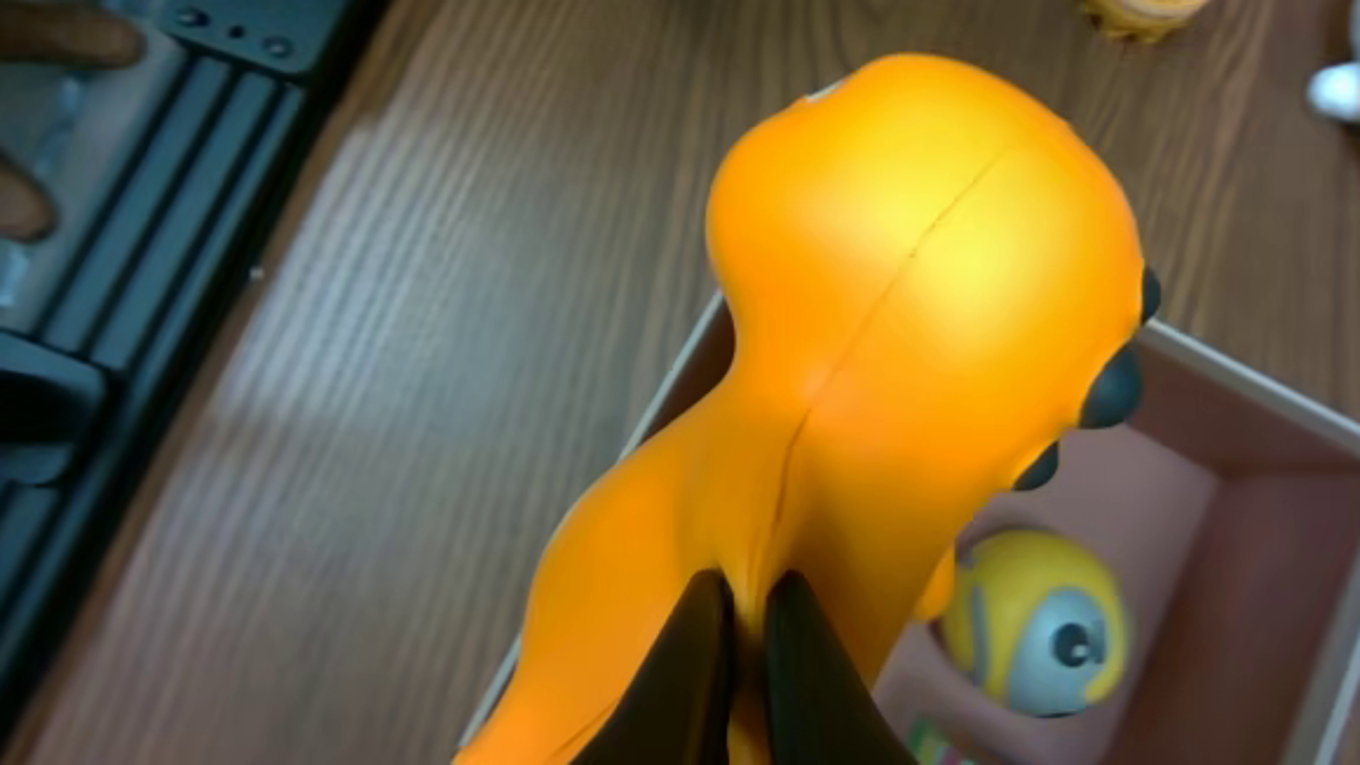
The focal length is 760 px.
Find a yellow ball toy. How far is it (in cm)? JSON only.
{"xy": [1032, 623], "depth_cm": 22.7}
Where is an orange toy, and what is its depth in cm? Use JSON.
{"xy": [922, 235], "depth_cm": 9.5}
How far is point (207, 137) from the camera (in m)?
0.302
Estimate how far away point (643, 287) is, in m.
0.311
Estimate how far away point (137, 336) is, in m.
0.286
